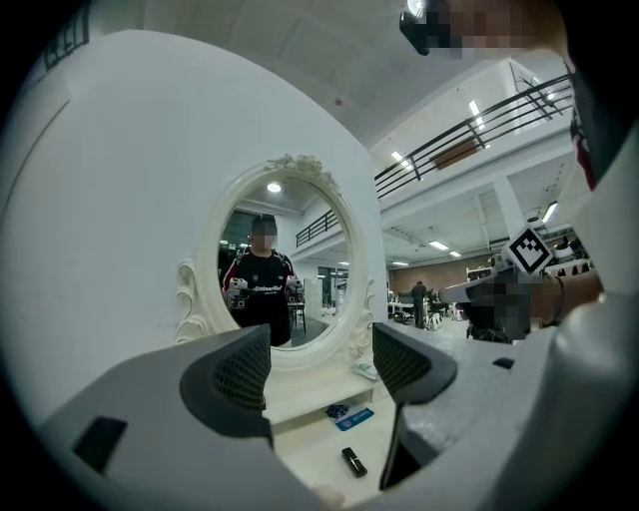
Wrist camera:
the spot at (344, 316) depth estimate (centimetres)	49.7
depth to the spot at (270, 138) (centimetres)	46.4
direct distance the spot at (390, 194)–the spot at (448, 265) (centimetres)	438.6
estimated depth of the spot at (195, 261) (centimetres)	28.9
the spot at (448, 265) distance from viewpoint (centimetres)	497.6
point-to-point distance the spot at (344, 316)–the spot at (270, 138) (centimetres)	70.4
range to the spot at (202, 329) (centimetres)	26.8
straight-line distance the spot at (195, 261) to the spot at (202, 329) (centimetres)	15.8
